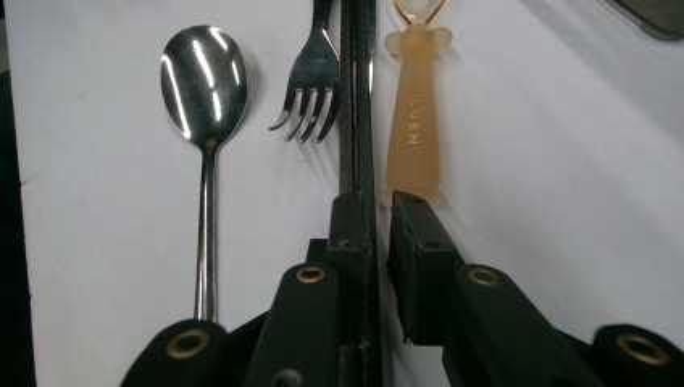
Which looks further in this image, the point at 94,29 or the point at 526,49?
the point at 94,29

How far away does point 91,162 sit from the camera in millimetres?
146

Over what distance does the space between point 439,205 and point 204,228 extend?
8.4 centimetres

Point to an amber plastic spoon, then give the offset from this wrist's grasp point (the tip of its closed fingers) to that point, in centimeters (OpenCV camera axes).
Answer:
(413,121), offset (1.6, -3.2, 1.0)

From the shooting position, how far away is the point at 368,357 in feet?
0.286

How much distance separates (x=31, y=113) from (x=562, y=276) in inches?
8.96

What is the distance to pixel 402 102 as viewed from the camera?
0.129m

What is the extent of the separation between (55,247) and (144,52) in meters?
0.099

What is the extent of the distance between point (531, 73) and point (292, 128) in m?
0.100

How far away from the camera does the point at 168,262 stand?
12.4 cm

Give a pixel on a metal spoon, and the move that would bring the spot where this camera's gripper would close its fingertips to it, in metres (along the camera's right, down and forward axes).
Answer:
[202, 79], offset (-0.064, -0.052, 0.028)

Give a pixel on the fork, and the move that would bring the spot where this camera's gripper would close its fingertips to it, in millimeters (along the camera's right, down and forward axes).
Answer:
(312, 76), offset (-21, -56, 37)

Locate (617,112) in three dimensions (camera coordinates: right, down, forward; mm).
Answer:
(104, -31, 131)

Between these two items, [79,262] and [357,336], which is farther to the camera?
[79,262]

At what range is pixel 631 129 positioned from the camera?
12.7 centimetres

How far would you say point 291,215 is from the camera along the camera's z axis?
12.6 cm

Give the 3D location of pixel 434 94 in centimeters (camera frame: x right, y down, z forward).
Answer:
(3.8, -4.1, 14.3)

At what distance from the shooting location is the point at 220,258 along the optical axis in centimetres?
12.2

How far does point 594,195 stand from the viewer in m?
0.118

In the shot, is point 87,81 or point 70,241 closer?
point 70,241
